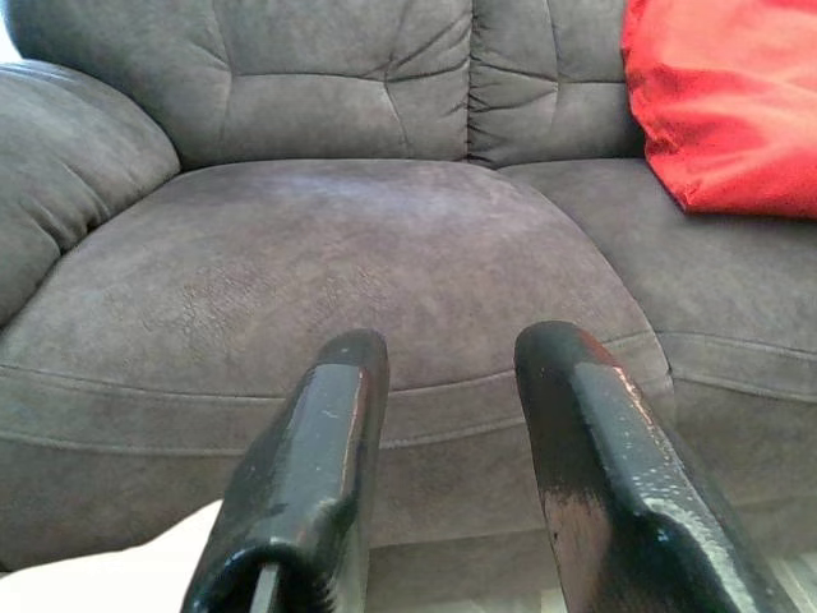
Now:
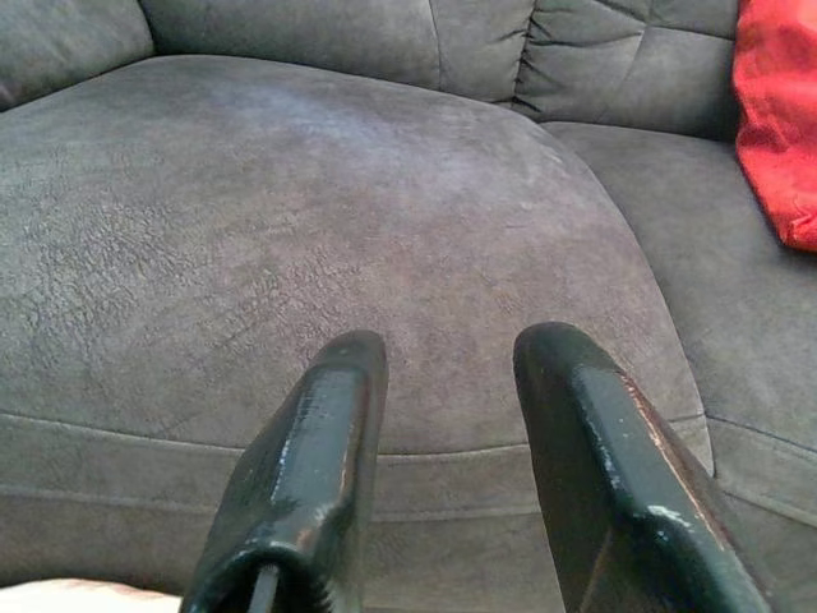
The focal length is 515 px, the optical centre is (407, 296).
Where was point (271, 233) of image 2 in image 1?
[326, 256]
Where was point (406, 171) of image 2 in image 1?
[405, 208]
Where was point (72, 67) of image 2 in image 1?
[139, 187]
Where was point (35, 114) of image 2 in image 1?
[134, 217]
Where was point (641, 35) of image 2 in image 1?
[556, 91]
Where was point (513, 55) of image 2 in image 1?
[461, 123]
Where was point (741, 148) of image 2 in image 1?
[648, 157]
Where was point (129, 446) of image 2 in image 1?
[263, 405]
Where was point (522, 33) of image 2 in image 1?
[464, 106]
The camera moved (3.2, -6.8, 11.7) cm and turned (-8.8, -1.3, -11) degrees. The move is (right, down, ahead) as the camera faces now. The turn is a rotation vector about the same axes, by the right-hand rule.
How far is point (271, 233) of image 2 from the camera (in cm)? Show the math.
In image 1: (326, 256)
Lens distortion: small
Corrected for the turn = (326, 256) rotated by (8.8, 1.3, 11) degrees = (353, 161)
Parallax in x = 353 - 271 = 82 px
Pixels from centre = 353 - 407 = -54 px
Depth = (focal length · move right - pixels from centre · move ahead) / parallax = (515 · 3.2 - (-54) · 11.7) / 82 = (1648 - (-631.8)) / 82 = 2279.8 / 82 = 27.8 cm
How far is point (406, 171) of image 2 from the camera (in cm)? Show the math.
In image 1: (405, 208)
Lens distortion: small
Corrected for the turn = (405, 208) rotated by (8.8, 1.3, 11) degrees = (442, 127)
Parallax in y = 127 - 171 = -44 px
Pixels from centre = 127 - 296 = -169 px
Depth = (focal length · move down - pixels from centre · move ahead) / parallax = (515 · (-6.8) - (-169) · 11.7) / (-44) = (-3502 - (-1977.3)) / (-44) = -1524.7 / (-44) = 34.7 cm
